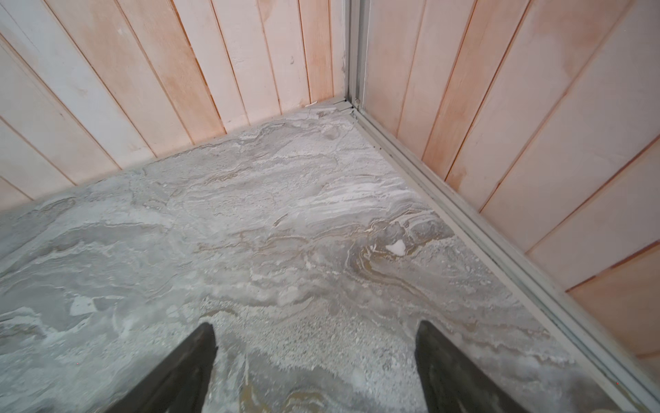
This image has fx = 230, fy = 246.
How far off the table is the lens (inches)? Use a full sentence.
The lens's height over the table is 9.7 inches.
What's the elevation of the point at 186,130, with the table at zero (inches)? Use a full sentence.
The point at 186,130 is 1.0 inches above the table.
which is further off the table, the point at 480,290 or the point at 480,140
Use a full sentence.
The one that's higher is the point at 480,140.
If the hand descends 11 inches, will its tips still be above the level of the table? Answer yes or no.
No
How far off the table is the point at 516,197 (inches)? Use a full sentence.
Relative to the table, the height of the point at 516,197 is 0.8 inches.
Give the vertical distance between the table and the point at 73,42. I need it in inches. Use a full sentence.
The point at 73,42 is 6.9 inches above the table.
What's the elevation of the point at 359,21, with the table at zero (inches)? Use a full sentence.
Relative to the table, the height of the point at 359,21 is 5.0 inches.
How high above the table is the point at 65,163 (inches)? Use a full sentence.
Measured up from the table, the point at 65,163 is at 1.4 inches.
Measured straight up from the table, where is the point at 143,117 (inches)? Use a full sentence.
Relative to the table, the height of the point at 143,117 is 2.7 inches.
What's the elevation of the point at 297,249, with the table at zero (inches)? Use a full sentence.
Relative to the table, the height of the point at 297,249 is 0.0 inches.
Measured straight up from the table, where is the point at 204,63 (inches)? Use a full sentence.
Relative to the table, the height of the point at 204,63 is 4.6 inches.
